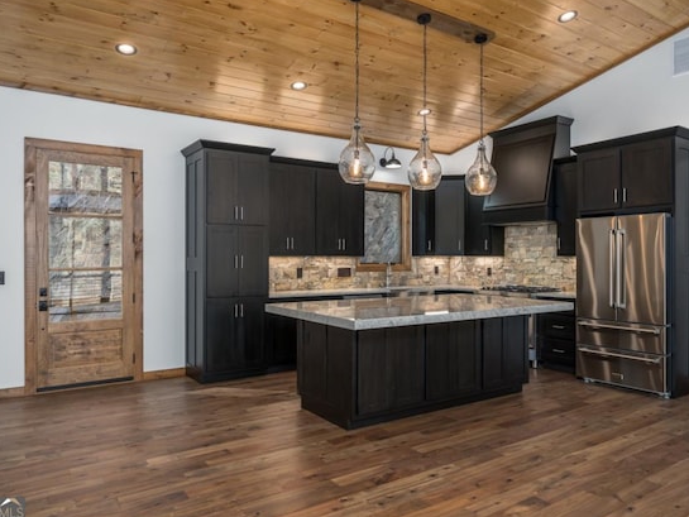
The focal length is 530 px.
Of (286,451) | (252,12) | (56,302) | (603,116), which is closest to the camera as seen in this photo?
(286,451)

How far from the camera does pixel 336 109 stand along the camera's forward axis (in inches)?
246

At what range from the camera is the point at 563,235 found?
6331 mm

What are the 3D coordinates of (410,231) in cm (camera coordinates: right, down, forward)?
(97, -39, 774)

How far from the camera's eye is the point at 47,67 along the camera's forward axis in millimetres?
4721

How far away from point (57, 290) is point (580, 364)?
5450 millimetres

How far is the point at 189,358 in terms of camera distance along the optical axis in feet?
19.3

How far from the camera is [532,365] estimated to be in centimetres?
631

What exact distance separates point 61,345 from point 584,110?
6419 millimetres

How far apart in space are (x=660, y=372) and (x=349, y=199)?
13.0 feet

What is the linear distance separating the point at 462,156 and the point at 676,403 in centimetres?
443

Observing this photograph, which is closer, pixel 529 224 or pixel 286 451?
pixel 286 451

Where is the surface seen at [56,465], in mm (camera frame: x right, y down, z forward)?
(-1823, 1311, 3356)

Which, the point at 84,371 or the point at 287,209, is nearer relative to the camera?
the point at 84,371

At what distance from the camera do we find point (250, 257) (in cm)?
585

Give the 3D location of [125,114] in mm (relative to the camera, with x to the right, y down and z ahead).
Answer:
(-2291, -1512, 5524)

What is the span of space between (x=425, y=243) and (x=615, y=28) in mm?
3580

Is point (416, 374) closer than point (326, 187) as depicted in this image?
Yes

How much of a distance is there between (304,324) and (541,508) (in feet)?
7.74

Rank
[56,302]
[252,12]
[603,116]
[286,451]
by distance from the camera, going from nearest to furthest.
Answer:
[286,451]
[252,12]
[56,302]
[603,116]

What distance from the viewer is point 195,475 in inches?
126

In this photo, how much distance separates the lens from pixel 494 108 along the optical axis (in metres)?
6.70

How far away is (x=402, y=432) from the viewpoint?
156 inches
